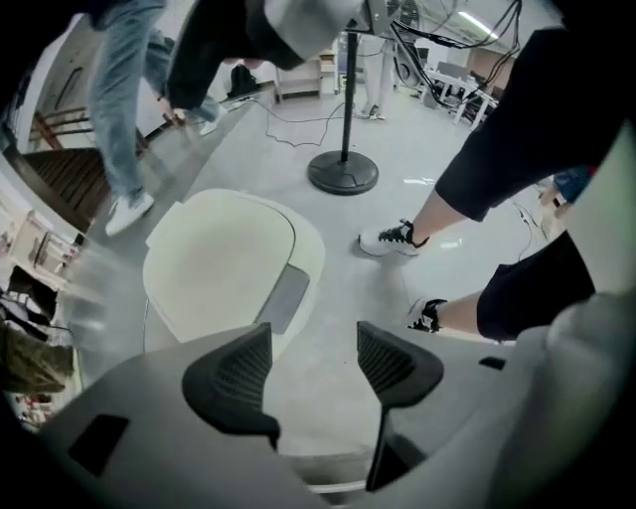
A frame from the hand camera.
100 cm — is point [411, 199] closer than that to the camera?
Yes.

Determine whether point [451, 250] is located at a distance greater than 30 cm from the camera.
Yes.

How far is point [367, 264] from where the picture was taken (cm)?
59.2 cm.

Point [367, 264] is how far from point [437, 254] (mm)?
371 mm.

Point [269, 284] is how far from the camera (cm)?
15.0 cm.

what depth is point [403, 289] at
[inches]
21.5 in.

